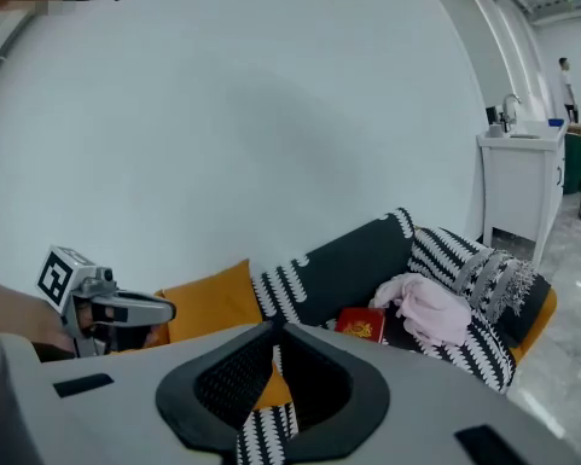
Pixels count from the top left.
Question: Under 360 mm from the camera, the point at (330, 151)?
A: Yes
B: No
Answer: B

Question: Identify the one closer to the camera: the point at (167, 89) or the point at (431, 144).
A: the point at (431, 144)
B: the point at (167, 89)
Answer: B

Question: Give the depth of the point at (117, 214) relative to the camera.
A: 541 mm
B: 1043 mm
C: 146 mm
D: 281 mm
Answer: A

